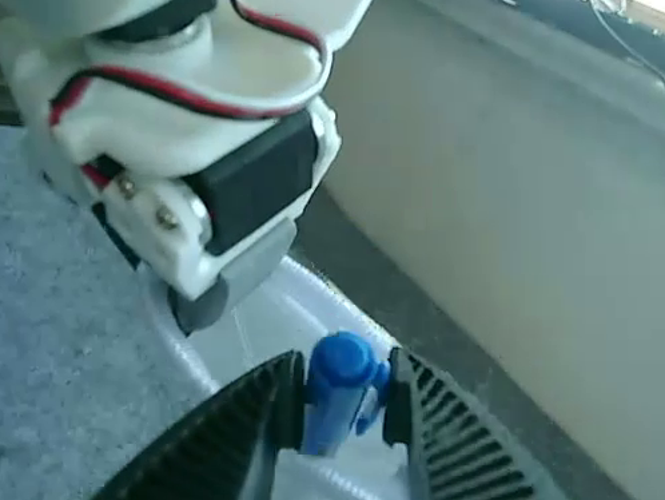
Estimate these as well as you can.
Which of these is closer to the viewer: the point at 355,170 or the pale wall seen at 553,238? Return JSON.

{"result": "pale wall seen at 553,238"}

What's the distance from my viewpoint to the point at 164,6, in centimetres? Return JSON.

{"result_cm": 10.3}

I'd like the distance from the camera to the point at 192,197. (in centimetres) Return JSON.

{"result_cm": 11.5}

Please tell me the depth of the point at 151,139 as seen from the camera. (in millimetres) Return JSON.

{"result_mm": 106}

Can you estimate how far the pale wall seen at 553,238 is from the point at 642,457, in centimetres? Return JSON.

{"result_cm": 17.7}

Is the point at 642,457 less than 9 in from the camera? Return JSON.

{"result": false}

